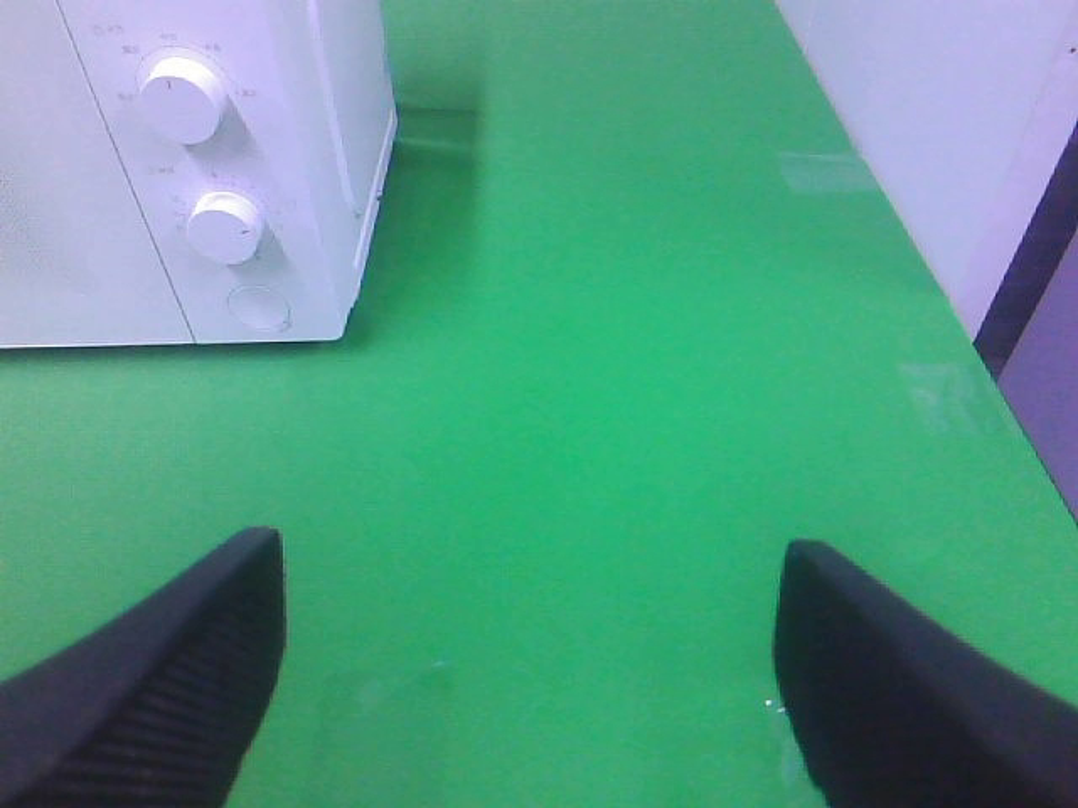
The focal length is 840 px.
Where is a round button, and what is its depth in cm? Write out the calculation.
Position in the image: (226, 219)
Edge pixels: (210, 257), (241, 196)
Size in pixels = √((241 - 210)² + (257 - 196)²) = 68 px
Actual size ≈ 3.8 cm
Depth = focal length × actual size / size in pixels = 840 × 3.8 / 68 = 46.9 cm
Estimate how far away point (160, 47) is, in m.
0.397
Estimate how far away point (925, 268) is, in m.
0.597
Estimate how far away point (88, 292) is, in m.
0.495
